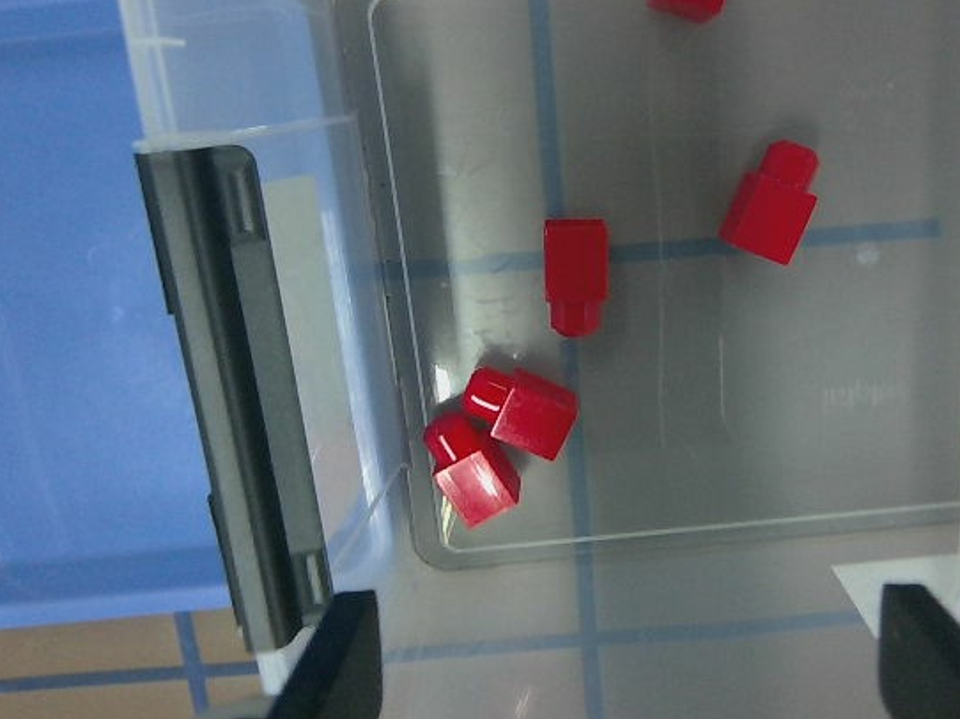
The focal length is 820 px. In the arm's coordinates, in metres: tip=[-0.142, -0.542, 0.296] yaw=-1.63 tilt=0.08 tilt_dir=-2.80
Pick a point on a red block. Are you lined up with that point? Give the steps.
Red block: pixel (530, 411)
Where the gripper would land: (572, 330)
Offset right in the picture ≈ -0.022 m
Offset up in the picture ≈ -0.040 m
Picture right, in the arm's axes = (cos(yaw), sin(yaw)) = (cos(-1.63), sin(-1.63)) = (-0.059, -0.998)
Picture up, in the arm's axes = (-sin(yaw), cos(yaw)) = (0.998, -0.059)
Move = offset right × picture right + offset up × picture up = -0.022 × (-0.059, -0.998) + (-0.040) × (0.998, -0.059) = (-0.039, 0.024) m
Target = tip + move = (-0.142, -0.542) + (-0.039, 0.024) = (-0.181, -0.518) m
Length of the move = √((-0.039)² + 0.024²) = 0.046 m
Lined up (within 0.02 m)? 0.046 ≥ 0.02, so no
